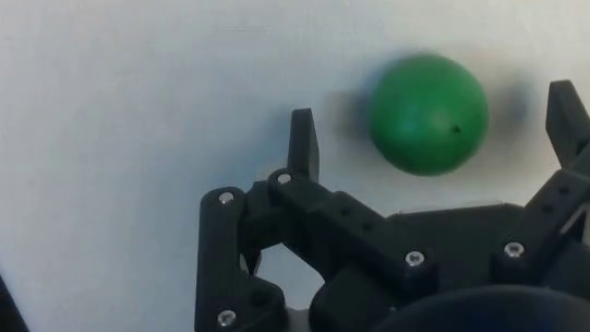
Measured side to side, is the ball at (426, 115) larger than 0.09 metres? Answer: no
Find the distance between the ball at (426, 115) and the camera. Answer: around 8.9 inches
